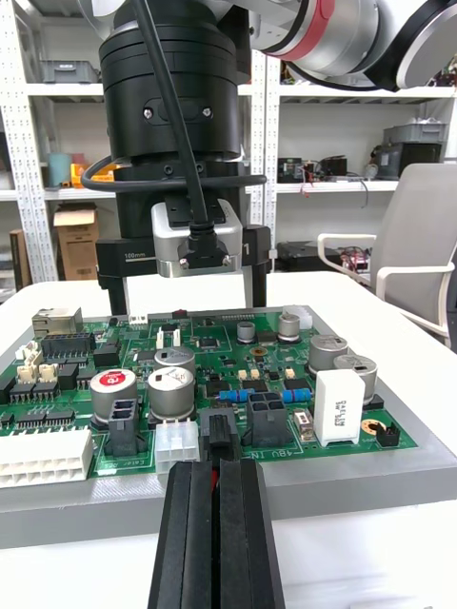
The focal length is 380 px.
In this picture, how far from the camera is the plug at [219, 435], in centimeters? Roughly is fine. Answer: Around 12 cm
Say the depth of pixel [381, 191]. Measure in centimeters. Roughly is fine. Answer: Around 265 cm
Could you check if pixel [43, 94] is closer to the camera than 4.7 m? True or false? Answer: True
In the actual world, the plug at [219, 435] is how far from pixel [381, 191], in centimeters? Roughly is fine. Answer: Around 289 cm
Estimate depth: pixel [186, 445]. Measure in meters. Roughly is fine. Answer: Around 0.12 m
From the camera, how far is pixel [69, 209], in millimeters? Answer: Around 2292 mm
